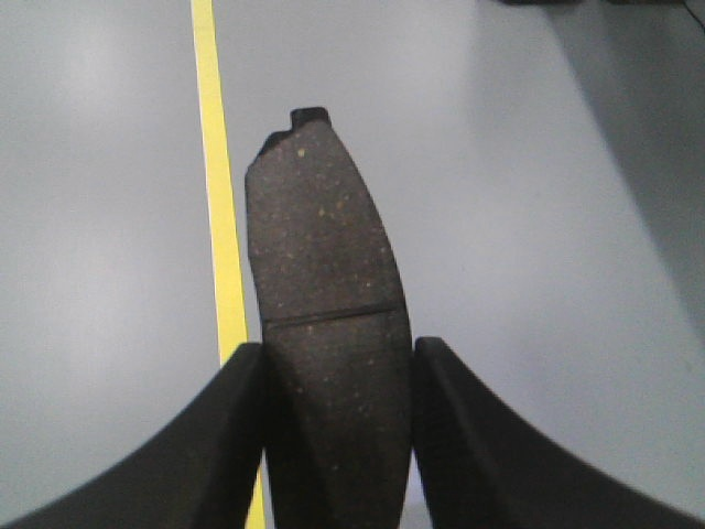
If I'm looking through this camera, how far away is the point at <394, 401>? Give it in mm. 89
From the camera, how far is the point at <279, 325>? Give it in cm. 11.6
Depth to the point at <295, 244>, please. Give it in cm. 13.4
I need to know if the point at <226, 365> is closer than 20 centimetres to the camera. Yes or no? yes
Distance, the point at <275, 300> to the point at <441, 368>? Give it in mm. 40
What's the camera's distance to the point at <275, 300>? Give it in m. 0.120
